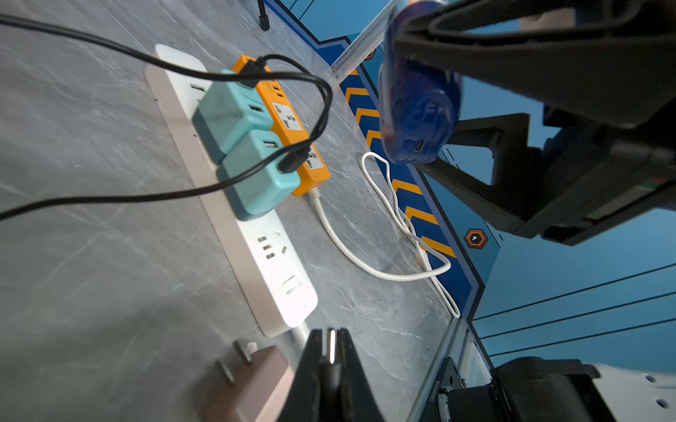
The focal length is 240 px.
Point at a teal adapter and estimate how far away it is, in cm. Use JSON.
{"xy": [231, 112], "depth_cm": 14.9}
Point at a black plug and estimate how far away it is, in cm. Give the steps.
Position in the image: (292, 161)
Opposite edges: (280, 172), (308, 146)
Size in pixels = √((308 − 280)² + (172 − 146)²) = 38 px
True size ≈ 2.2 cm
Depth = focal length × true size / size in pixels = 240 × 2.2 / 38 = 13.9 cm
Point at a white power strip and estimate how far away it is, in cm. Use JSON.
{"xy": [278, 289], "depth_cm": 16.2}
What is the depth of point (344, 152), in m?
0.460
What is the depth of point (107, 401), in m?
0.099
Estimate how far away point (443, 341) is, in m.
0.411
